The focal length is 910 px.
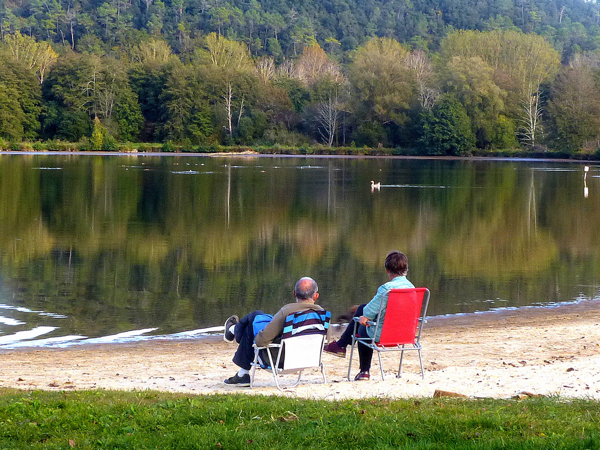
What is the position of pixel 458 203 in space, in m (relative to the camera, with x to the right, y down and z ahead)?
(6.50, -0.91, 37.55)

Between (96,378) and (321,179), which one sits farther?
(321,179)

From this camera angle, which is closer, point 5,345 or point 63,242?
point 5,345

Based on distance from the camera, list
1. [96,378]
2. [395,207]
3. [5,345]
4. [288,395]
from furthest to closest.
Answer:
[395,207] → [5,345] → [96,378] → [288,395]

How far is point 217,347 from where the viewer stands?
37.8 ft

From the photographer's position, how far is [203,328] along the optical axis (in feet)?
43.8

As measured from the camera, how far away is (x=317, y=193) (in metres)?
42.0

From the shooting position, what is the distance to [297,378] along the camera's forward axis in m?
8.47

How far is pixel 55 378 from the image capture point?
9188mm

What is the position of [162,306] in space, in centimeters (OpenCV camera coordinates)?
(-227, 135, 1501)

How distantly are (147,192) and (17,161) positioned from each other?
114ft

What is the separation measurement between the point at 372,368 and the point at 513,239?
55.8 ft

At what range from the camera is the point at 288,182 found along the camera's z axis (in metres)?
50.3

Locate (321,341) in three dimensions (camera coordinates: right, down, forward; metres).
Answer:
(0.19, 1.02, 8.08)

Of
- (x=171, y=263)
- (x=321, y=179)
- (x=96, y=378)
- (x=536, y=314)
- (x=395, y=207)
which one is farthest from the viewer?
(x=321, y=179)

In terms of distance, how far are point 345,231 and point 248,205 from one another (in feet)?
28.1

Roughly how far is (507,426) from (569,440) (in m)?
0.49

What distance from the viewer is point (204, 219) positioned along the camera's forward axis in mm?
29357

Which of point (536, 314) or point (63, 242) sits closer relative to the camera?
point (536, 314)

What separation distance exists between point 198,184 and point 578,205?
18.9 m

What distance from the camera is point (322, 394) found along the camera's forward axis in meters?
7.80

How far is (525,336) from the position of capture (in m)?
11.9

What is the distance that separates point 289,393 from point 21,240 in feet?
55.5
